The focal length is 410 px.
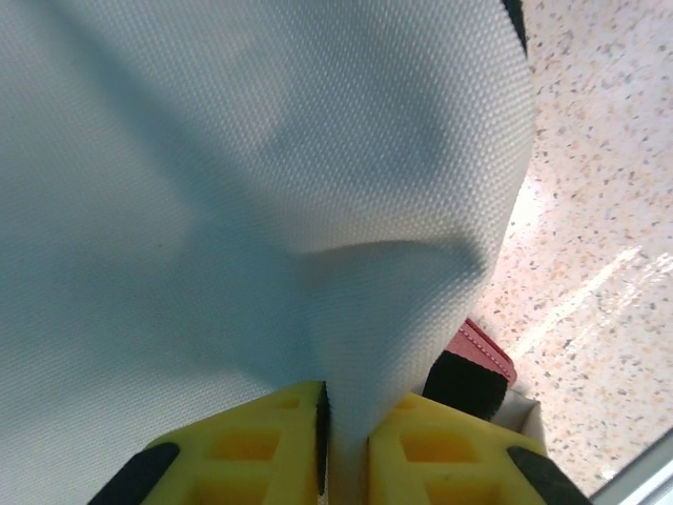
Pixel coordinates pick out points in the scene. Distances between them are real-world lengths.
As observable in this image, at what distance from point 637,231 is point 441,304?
0.168m

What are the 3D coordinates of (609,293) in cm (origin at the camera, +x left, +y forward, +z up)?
(-13.1, 19.4, -2.0)

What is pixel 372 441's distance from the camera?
0.066 metres

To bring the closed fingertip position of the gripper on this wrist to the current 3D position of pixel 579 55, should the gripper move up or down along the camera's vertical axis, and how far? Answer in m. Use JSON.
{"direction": "up", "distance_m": 0.111}

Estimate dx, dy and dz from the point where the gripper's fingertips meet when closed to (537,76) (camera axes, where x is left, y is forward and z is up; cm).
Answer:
(-7.7, 6.4, 10.2)

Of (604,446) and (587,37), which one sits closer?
(587,37)

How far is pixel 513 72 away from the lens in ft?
0.249

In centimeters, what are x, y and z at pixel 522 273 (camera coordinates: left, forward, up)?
(-8.3, 18.1, -0.9)

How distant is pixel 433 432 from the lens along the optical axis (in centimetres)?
7.0

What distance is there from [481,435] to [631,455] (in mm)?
232

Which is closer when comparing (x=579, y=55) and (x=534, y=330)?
(x=579, y=55)

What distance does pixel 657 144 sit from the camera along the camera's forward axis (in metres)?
0.177

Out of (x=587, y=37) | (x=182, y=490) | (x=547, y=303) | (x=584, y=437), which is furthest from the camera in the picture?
(x=584, y=437)

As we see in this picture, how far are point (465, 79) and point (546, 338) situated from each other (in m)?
0.161

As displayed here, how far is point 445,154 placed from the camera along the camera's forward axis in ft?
0.246

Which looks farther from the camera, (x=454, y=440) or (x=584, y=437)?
(x=584, y=437)

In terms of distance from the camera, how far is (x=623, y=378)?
0.212 meters

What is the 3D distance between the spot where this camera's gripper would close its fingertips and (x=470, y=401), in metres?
0.057

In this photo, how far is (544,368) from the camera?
19.9 centimetres

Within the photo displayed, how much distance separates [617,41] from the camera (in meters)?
0.160

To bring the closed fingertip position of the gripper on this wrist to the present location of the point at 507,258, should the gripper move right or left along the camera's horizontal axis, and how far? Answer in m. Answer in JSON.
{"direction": "right", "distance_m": 0.073}

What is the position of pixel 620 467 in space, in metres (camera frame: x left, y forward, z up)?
(-0.162, 0.230, -0.123)

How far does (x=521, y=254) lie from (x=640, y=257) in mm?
65

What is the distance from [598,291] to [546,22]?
4.80 inches

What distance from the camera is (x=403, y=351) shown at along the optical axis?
7.1 centimetres

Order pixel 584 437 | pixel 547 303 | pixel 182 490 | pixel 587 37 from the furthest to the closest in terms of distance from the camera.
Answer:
pixel 584 437
pixel 547 303
pixel 587 37
pixel 182 490

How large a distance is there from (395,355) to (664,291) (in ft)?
0.655
